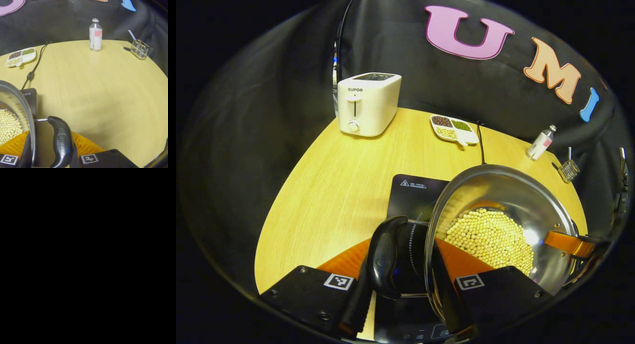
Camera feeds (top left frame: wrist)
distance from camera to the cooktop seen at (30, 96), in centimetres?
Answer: 20.9 centimeters.
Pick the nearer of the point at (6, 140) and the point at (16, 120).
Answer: The point at (6, 140).
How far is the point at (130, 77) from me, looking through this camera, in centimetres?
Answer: 37.7 centimeters.
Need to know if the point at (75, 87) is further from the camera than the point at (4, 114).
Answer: Yes.
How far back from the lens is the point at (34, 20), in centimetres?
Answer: 39.5 centimeters.
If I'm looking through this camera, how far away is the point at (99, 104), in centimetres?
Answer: 27.5 centimeters.
